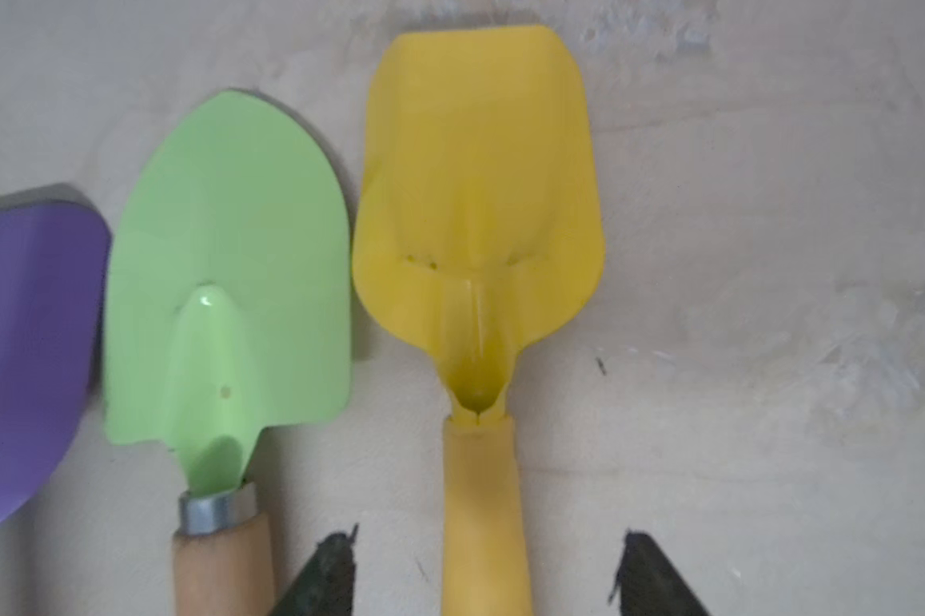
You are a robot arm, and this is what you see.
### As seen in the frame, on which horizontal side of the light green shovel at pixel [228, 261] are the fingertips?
Right

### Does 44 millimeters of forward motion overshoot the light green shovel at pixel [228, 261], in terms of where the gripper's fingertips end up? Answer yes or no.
No

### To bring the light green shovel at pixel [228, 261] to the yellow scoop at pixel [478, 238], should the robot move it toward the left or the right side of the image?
Right

